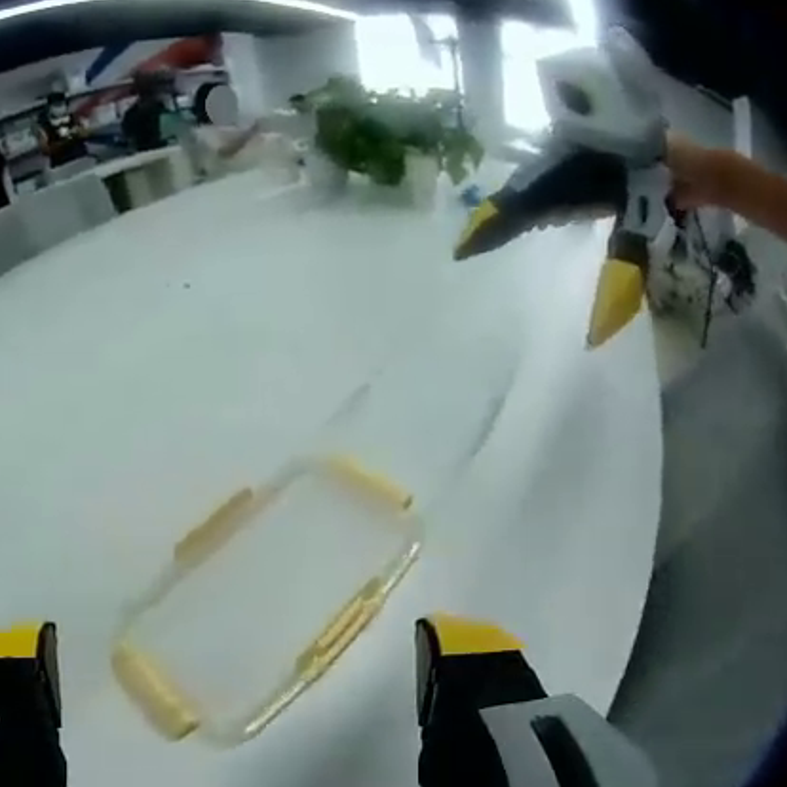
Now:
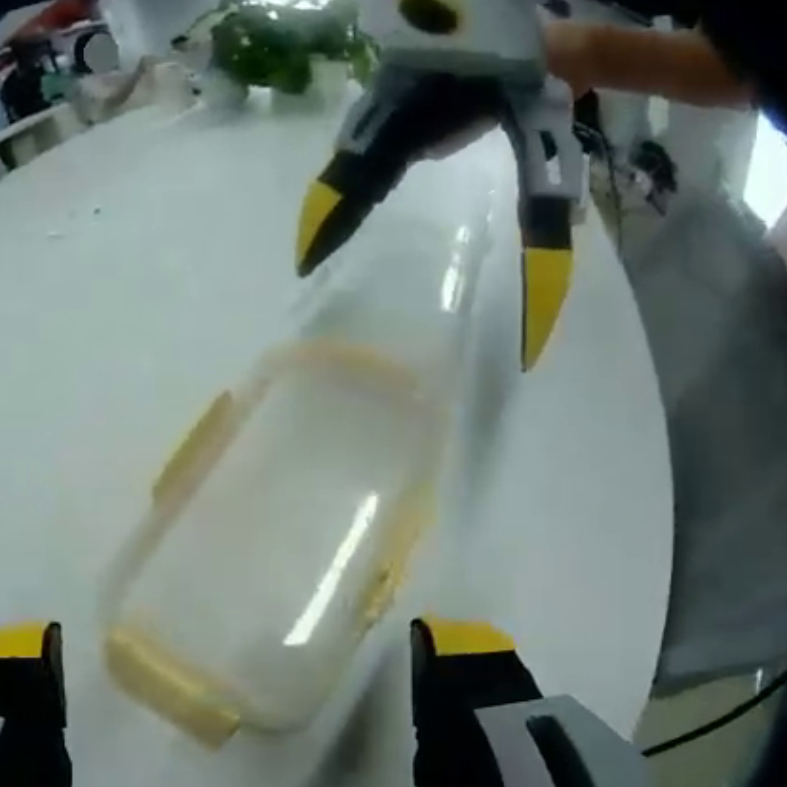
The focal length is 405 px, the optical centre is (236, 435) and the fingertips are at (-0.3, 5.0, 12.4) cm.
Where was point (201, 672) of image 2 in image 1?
[180, 690]
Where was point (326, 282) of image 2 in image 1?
[364, 395]
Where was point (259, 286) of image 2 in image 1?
[320, 378]
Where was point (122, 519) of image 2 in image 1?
[150, 564]
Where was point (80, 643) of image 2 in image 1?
[95, 645]
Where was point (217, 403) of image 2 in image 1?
[237, 497]
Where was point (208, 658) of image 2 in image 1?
[188, 679]
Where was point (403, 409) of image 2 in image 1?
[389, 525]
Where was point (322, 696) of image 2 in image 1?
[261, 729]
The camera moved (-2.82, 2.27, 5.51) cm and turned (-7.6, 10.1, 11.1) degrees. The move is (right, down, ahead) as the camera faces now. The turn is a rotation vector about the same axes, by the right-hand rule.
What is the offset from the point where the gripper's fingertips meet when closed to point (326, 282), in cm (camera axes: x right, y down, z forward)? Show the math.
Same point in image 1: (364, 395)
Lens distortion: small
Corrected for the turn = (364, 395) rotated by (7.6, -10.1, -11.1) degrees = (276, 325)
Disparity in x = 276 - 326 = -50 px
Pixels from centre = 276 - 236 = 40 px
Depth = (focal length * move right - pixels from centre * move ahead) / disparity = (405 * (-2.82) - 40 * 5.51) / (-50) = (-1142.1 - 220.4) / (-50) = -1362.5 / (-50) = 27.2 cm
Right of the camera ~ 6.5 cm
Down from the camera ~ -11.1 cm
From the fingertips = (right, down, depth) - fingertips = (6.5, -11.1, 27.2) - (-0.3, 5.0, 12.4) = (6.8, -16.1, 14.8) cm
Between the fingers? no
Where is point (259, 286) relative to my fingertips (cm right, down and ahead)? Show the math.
Same point in image 1: (320, 378)
Lens distortion: too large to triangulate
Depth by eye ~ 27.2 cm
Right of the camera ~ 1.6 cm
Down from the camera ~ -10.6 cm
From the fingertips = (right, down, depth) - fingertips = (1.6, -10.6, 27.2) - (-0.3, 5.0, 12.4) = (1.9, -15.6, 14.8) cm
Between the fingers? no
